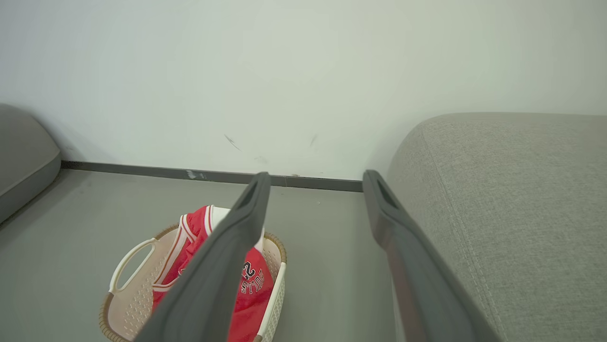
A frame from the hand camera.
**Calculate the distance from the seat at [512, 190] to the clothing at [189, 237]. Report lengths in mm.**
Best guess: 543 millimetres.

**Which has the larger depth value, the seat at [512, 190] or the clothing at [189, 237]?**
The clothing.

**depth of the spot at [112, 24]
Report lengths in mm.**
Somewhere near 548 millimetres.

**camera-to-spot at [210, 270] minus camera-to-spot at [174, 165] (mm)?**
Just about -766 millimetres.

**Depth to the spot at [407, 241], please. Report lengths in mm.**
I'd say 72 millimetres.

